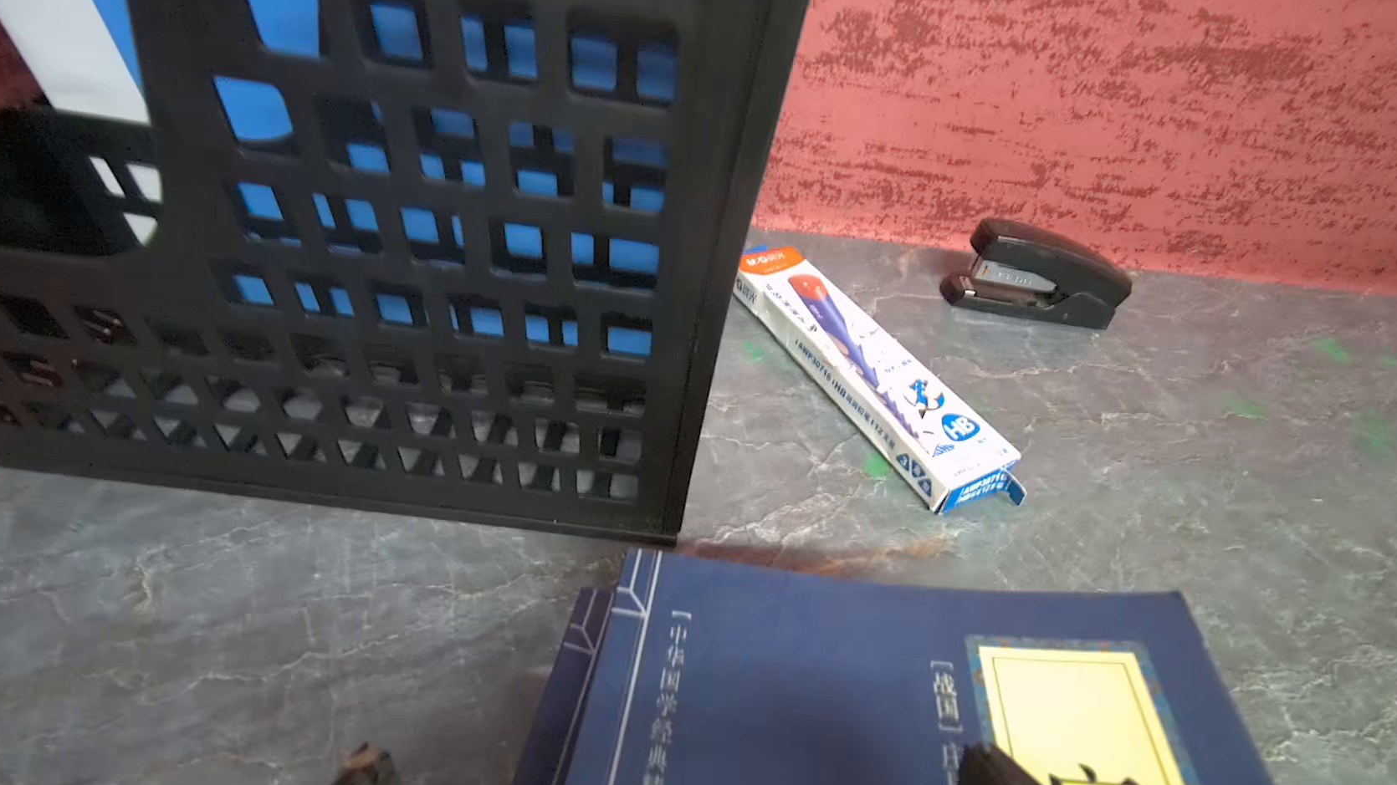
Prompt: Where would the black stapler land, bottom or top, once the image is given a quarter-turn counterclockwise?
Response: top

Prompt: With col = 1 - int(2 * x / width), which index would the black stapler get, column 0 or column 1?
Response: column 0

